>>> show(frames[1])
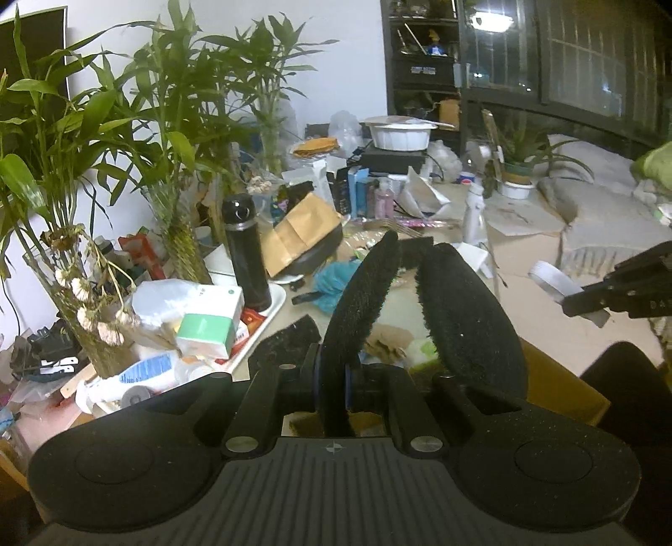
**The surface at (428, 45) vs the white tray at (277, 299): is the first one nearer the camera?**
Nope

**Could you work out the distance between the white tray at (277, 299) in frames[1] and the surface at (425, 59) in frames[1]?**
Approx. 1.306 m

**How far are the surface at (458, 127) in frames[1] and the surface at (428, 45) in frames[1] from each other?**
Approx. 0.453 m

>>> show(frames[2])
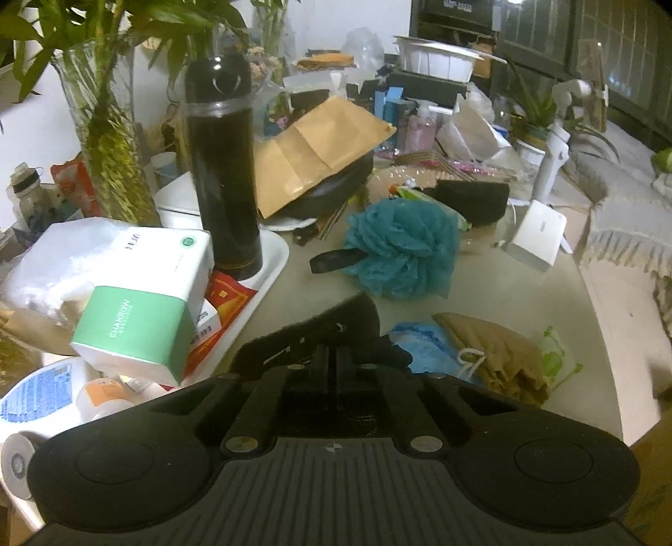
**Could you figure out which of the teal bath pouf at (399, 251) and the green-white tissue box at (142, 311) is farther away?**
The teal bath pouf

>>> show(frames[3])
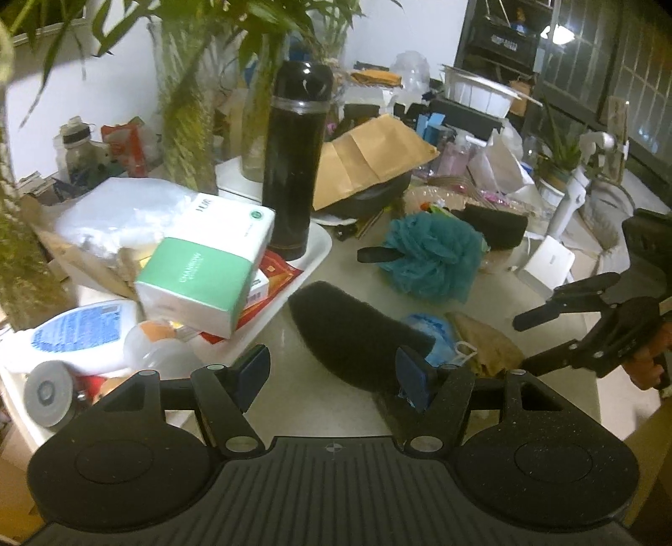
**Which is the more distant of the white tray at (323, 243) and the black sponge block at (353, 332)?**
The white tray

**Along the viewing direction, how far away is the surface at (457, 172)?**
Approx. 0.679 m

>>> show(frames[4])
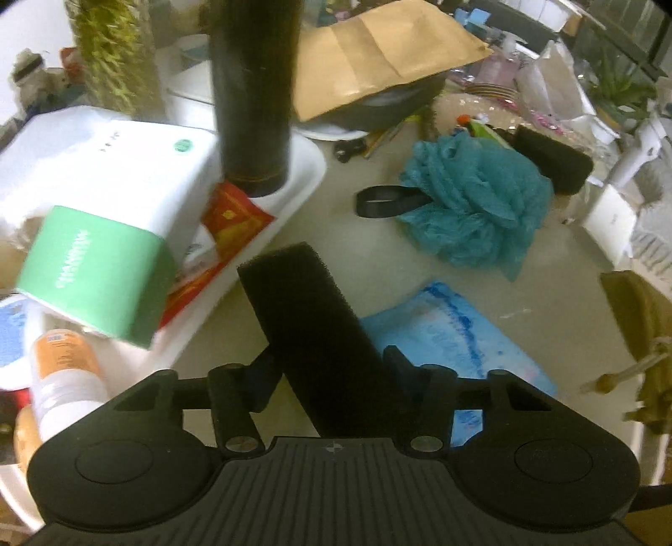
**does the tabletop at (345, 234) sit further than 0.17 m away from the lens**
Yep

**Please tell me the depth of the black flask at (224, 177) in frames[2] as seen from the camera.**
Approx. 0.275 m

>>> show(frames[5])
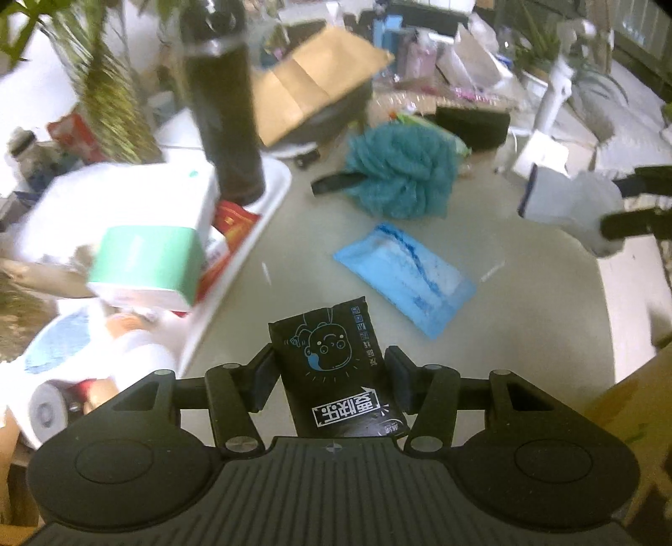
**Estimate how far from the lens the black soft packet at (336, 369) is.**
Approx. 0.134 m

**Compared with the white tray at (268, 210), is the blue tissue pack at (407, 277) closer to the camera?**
Yep

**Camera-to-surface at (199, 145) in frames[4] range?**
Approx. 0.162 m

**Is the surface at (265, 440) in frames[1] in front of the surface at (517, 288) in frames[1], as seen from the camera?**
Yep

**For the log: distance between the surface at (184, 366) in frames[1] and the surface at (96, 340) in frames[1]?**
Approx. 0.176 m

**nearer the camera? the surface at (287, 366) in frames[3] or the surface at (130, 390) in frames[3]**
The surface at (130, 390) in frames[3]

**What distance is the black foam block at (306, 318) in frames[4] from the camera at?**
Approx. 0.150 m

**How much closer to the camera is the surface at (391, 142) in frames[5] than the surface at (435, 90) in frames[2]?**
0.361 m

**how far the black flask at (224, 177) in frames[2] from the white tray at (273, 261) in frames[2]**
Approx. 0.124 m

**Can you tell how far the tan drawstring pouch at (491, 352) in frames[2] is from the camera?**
Approx. 0.193 m

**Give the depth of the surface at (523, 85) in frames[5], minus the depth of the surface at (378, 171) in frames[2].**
0.603 m

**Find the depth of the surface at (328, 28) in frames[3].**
Approx. 0.531 m

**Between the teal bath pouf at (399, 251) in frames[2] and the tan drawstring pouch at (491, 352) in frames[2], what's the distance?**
Approx. 0.138 m

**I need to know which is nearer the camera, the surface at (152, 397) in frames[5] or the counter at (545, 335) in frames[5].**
The surface at (152, 397) in frames[5]

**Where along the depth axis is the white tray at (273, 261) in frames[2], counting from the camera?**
Approx. 0.367 m

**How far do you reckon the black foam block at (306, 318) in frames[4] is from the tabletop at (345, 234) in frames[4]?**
Approx. 0.120 m

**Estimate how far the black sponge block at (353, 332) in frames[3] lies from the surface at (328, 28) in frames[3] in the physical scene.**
Approx. 0.664 m

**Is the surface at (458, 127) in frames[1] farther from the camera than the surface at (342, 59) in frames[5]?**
Yep

